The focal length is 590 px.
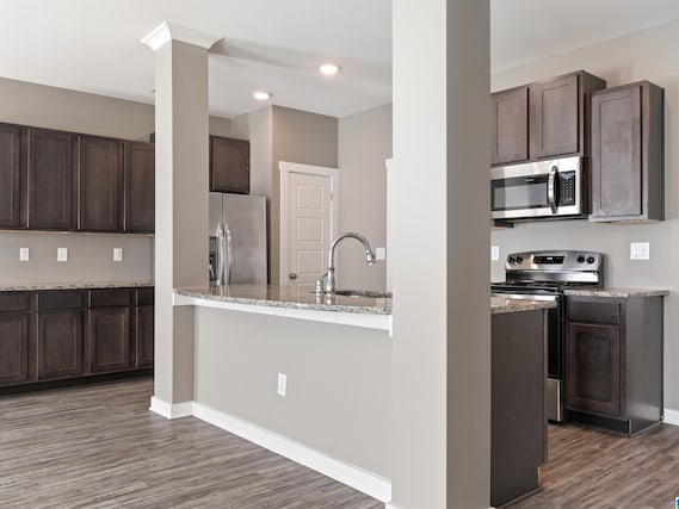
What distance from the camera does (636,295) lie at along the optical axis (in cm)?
364

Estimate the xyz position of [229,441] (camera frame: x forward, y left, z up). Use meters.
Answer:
(3.39, 0.64, -1.09)

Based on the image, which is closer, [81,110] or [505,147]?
[505,147]

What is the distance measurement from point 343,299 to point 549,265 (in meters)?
2.17

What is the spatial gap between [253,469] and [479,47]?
223 cm

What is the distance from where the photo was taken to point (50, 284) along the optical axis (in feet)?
15.9

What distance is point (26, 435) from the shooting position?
349cm

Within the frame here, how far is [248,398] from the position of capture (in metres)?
3.47

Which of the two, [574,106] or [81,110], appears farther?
[81,110]

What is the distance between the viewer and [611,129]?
3910mm

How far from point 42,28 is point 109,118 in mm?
1656

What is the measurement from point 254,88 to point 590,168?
298cm

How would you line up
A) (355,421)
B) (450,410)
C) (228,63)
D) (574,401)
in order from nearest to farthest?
(450,410)
(355,421)
(574,401)
(228,63)

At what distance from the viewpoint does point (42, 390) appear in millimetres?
4671

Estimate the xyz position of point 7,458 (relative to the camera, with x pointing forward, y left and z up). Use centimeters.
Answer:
(310, 177, -109)

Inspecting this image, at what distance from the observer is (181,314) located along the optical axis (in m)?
3.94

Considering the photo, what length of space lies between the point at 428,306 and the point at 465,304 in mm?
143

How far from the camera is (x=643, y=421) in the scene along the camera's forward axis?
3.72m

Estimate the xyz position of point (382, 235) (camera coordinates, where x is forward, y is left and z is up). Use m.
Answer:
(6.07, -0.44, 0.20)

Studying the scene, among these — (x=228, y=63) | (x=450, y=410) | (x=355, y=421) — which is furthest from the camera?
(x=228, y=63)

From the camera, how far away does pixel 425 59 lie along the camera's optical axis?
2.24m

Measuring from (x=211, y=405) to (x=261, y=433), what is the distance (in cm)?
61

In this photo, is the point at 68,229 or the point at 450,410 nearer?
the point at 450,410
